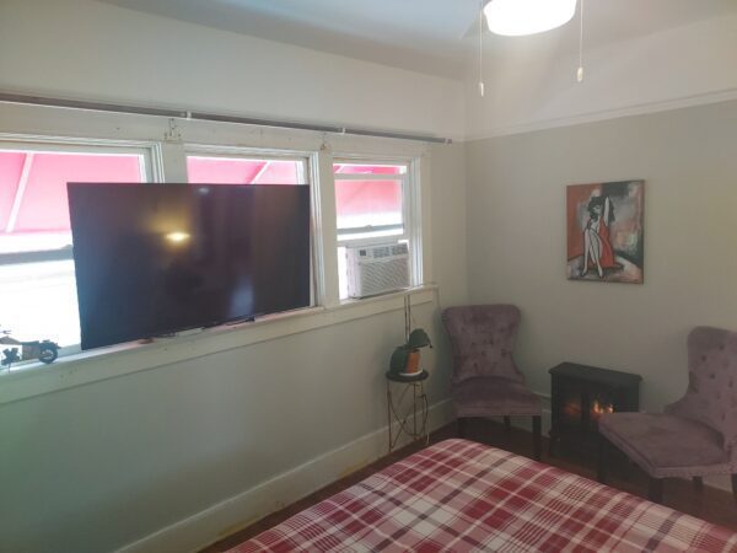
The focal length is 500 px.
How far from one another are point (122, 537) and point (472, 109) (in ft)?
11.2

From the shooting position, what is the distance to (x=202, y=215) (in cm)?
229

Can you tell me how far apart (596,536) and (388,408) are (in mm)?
1941

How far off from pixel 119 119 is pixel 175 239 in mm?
558

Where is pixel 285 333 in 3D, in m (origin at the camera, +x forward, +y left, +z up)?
(2.80, 0.47, -0.32)

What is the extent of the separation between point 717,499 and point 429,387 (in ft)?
6.00

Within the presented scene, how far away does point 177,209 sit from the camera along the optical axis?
2.21 m

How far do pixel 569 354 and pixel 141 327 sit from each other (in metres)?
2.71

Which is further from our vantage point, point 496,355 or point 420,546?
point 496,355

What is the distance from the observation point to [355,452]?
3232mm

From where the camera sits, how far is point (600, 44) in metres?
2.98

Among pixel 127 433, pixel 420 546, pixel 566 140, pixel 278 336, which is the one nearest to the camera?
pixel 420 546

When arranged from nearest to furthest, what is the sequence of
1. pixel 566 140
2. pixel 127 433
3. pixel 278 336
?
pixel 127 433 → pixel 278 336 → pixel 566 140

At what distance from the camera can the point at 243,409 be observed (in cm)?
266

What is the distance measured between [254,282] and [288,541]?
129cm

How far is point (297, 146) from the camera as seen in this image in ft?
9.13

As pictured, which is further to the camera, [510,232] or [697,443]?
[510,232]

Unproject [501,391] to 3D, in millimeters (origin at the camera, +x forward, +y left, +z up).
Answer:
(3240, -872, -751)

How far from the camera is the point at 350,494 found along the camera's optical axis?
1.88m

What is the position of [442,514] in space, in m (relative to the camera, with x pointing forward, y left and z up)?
(1.73, -0.26, -0.83)

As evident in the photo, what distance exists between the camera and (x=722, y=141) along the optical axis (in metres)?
2.66

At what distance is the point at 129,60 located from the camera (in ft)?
7.00

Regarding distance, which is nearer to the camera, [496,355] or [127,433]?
[127,433]
